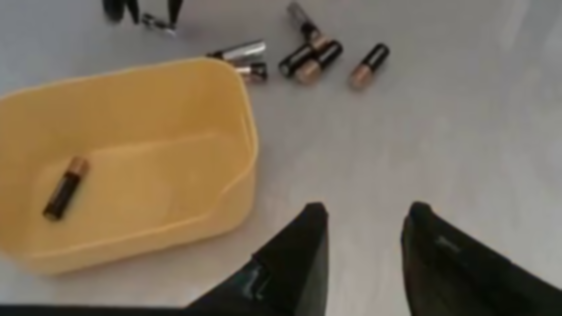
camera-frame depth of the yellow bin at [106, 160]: 29.9 centimetres
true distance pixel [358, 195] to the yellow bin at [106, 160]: 16.8 centimetres
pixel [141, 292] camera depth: 24.7 centimetres
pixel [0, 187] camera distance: 27.2 centimetres
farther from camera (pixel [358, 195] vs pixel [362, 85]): pixel [362, 85]
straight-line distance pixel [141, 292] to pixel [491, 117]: 26.2 centimetres
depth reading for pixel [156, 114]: 29.3 centimetres
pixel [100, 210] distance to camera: 27.7 centimetres
